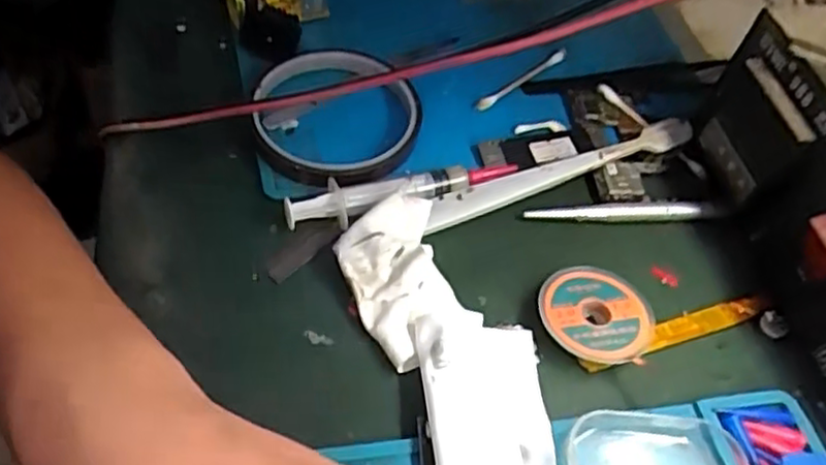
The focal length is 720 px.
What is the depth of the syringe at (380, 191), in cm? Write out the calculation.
Edges: (284, 208), (517, 171)
Real size ≈ 10.9 cm
Size in the image = √((517 − 284)² + (208 − 171)²) = 236 px
Depth = focal length × real size ÷ size in the image = 720 × 10.9 ÷ 236 = 33.3 cm
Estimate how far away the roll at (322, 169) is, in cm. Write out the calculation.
Edges: (252, 117), (422, 117)
Real size ≈ 8.5 cm
Size in the image = 422 − 252 = 170 px
Depth = focal length × real size ÷ size in the image = 720 × 8.5 ÷ 170 = 36.0 cm
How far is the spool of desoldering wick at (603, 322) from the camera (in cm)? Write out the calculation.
Edges: (539, 315), (653, 315)
Real size ≈ 4.7 cm
Size in the image = 653 − 539 = 114 px
Depth = focal length × real size ÷ size in the image = 720 × 4.7 ÷ 114 = 29.7 cm
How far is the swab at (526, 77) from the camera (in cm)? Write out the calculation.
Edges: (476, 109), (566, 52)
Real size ≈ 5.8 cm
Size in the image = √((566 − 476)² + (109 − 52)²) = 107 px
Depth = focal length × real size ÷ size in the image = 720 × 5.8 ÷ 107 = 39.0 cm
